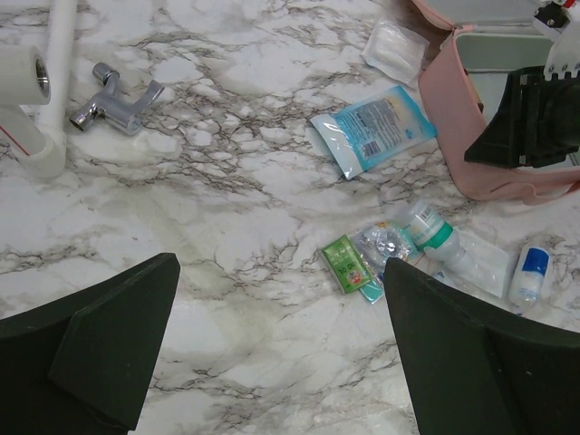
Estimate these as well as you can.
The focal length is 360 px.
Operator: Let me check the distance from the white bottle near column 526, row 283 to the green packet near column 343, row 260. (Unit: centimeters)
Robot: roughly 24.9 cm
Operator: How long do you think the green packet is (centimeters)?
Robot: 5.8 cm or so.
Operator: is the green packet over 8 cm wide
(Y/N)
Robot: N
